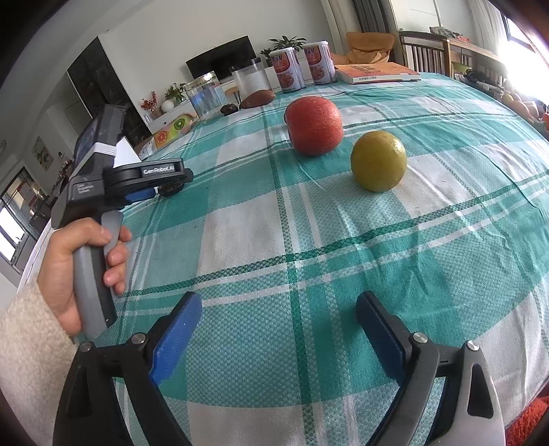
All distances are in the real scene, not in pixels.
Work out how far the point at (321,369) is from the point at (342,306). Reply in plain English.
approx 3.9 cm
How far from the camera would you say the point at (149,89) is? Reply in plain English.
It's about 201.9 cm away.
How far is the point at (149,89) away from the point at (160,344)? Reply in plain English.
approx 337.9 cm
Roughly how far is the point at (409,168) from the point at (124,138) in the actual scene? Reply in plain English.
approx 56.3 cm
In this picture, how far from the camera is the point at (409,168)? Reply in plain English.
Somewhere near 16.8 cm.
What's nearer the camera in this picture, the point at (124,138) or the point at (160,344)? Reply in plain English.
The nearer one is the point at (160,344).
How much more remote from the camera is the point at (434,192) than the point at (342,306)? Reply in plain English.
The point at (434,192) is farther by 2.7 cm.
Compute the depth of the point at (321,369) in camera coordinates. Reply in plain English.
9.6 cm or so.
